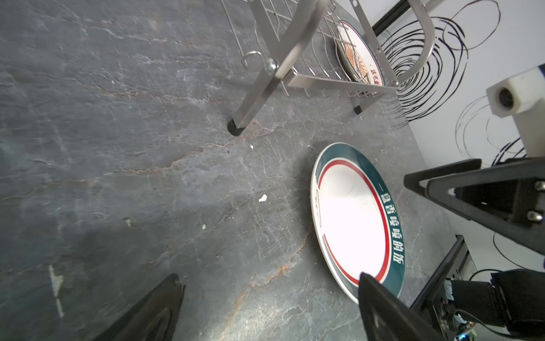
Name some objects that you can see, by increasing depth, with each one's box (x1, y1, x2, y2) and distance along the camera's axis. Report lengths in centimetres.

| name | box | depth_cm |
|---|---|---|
| white plate | [311, 143, 405, 303] | 28.0 |
| white plate | [337, 21, 384, 86] | 49.7 |

